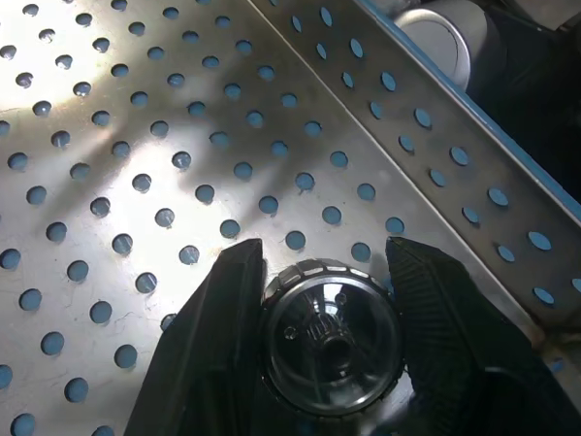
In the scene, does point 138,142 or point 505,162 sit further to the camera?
point 138,142

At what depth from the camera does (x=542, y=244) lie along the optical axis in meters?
0.101

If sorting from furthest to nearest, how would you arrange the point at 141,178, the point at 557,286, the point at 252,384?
the point at 141,178
the point at 557,286
the point at 252,384

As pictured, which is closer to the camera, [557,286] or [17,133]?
[557,286]

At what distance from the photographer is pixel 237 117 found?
13.6 cm

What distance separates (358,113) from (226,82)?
1.98 inches

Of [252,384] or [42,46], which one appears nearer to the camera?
[252,384]

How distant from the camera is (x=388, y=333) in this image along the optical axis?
89mm

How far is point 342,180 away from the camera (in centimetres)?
13.0

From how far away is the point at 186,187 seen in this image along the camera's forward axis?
0.124 m

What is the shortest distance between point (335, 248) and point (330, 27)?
7.5cm

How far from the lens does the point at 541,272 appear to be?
4.18 inches

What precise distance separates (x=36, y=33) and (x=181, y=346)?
145 mm

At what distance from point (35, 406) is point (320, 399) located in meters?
0.076

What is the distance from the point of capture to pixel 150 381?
6.1 cm

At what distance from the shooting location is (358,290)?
0.299ft

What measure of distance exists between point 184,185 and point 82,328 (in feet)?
0.171

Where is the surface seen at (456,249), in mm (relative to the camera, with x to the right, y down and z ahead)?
(55, 10, 125)

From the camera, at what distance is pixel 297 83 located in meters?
0.144

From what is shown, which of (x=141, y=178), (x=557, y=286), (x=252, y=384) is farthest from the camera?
(x=141, y=178)

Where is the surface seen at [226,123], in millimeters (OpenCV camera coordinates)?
(-23, -33, 135)

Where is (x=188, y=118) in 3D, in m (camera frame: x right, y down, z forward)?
(-0.036, -0.035, 0.134)

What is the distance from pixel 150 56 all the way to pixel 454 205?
0.402 ft
